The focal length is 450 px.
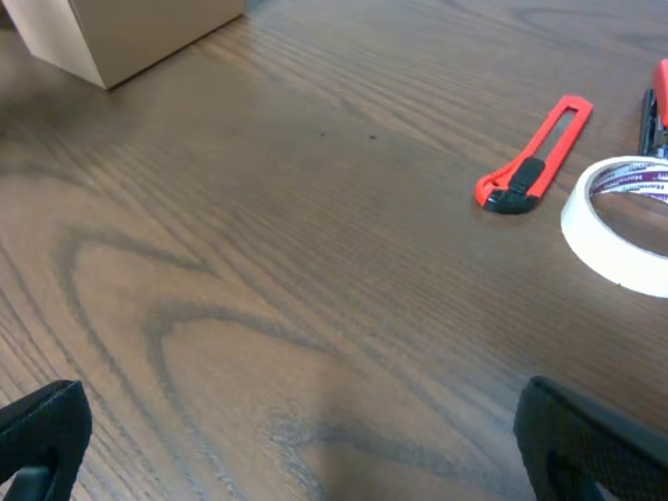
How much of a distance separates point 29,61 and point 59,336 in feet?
1.139

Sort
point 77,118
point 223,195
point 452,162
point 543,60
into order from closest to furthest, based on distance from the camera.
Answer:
point 223,195, point 452,162, point 77,118, point 543,60

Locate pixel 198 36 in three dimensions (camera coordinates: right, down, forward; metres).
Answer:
(-0.140, -0.220, 0.451)

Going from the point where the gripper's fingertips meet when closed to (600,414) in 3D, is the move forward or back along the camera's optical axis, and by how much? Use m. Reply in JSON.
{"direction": "back", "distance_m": 0.017}

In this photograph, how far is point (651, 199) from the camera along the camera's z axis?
0.994ft

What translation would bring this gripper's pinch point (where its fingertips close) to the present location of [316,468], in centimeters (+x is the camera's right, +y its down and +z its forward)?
(0.0, 6.2, 10.5)

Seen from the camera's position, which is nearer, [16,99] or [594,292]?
[594,292]

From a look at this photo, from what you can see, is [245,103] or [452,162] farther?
[245,103]

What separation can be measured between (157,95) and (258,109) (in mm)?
97

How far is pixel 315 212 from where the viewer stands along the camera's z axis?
29.8cm

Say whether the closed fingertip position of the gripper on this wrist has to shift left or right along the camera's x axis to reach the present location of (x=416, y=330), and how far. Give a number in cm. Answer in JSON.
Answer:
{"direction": "right", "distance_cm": 5.1}

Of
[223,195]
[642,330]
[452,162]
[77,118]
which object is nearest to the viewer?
[642,330]

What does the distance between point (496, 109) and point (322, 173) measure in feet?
0.512

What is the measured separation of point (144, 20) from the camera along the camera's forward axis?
38.9cm

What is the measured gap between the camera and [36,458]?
7.6cm

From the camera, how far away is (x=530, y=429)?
0.091 metres

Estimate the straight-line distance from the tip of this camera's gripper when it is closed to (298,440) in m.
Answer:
0.124

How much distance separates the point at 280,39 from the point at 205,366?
35.1 centimetres

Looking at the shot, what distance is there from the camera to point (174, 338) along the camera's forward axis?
9.40 inches

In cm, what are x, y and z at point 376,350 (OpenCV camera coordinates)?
(2.1, 5.1, 23.6)

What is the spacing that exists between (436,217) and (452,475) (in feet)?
0.501

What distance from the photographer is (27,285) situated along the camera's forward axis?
0.851ft

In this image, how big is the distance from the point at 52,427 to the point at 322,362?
0.528 feet

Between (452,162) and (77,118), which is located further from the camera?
(77,118)

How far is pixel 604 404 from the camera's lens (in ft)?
0.720

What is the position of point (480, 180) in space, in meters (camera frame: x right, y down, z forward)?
(0.099, -0.048, 0.316)

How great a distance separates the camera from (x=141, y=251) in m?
0.277
